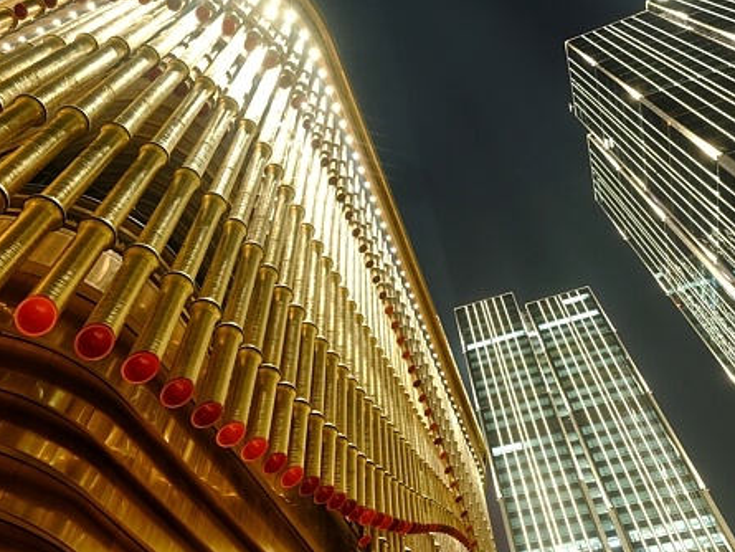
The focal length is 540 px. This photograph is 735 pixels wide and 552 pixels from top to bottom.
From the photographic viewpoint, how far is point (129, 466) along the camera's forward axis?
3350 millimetres

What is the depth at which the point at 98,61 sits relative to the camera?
4294 millimetres

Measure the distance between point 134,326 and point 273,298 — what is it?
1.14 m

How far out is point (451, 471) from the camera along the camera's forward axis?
9751 mm

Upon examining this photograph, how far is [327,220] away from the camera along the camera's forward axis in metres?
7.48

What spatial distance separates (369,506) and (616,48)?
78215 mm

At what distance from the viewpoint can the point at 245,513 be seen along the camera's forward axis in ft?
14.1

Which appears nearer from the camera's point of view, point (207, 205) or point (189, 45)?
point (207, 205)

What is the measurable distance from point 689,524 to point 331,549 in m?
80.3

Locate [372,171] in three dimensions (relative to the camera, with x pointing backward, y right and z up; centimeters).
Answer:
(-1156, 11, 217)

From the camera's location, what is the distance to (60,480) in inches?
116

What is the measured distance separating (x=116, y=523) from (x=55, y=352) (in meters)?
1.09

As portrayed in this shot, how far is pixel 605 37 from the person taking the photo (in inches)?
2921

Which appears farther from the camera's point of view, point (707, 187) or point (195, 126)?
point (707, 187)

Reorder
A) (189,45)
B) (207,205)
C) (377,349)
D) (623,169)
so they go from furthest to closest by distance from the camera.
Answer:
1. (623,169)
2. (377,349)
3. (189,45)
4. (207,205)

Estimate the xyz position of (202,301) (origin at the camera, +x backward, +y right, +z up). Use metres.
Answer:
(-3.25, -1.00, -0.16)

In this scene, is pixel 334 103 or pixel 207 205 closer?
pixel 207 205

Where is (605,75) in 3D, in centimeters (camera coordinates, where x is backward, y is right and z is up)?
(-6649, 2848, 2375)

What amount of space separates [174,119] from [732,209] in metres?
53.4

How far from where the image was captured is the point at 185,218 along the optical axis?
20.3 feet

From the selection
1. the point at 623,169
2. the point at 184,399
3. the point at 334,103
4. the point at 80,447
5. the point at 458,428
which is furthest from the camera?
the point at 623,169

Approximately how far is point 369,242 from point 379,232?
1.82m

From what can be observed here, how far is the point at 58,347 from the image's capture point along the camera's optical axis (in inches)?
123
